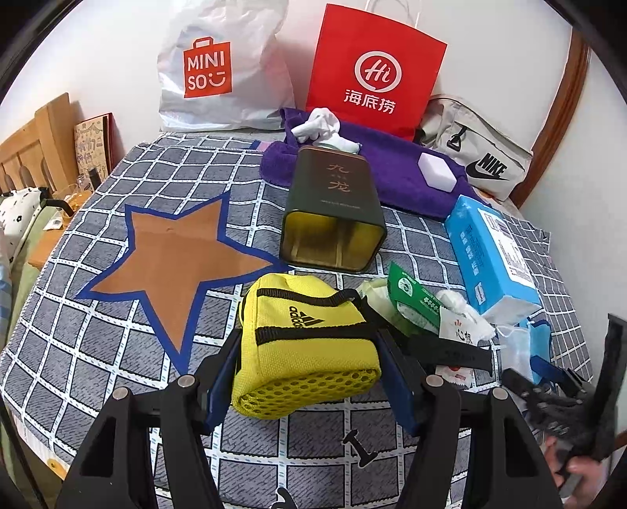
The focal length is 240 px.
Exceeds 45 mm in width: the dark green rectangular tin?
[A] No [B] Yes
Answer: B
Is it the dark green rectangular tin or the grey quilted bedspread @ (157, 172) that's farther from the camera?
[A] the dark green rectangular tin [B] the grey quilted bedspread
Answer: B
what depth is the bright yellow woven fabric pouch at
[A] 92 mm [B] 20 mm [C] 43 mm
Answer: A
